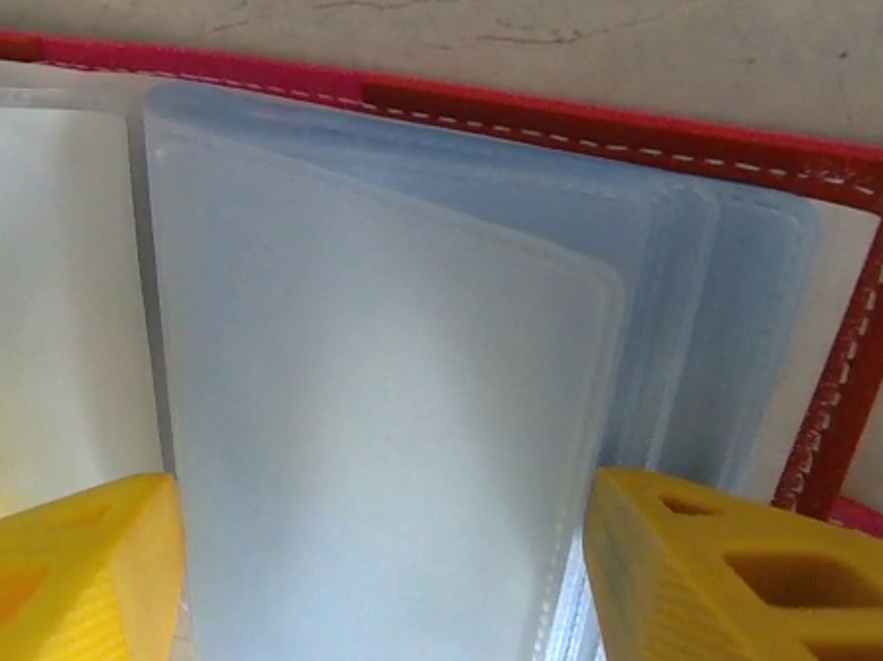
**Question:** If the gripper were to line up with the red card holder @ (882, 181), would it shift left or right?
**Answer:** right

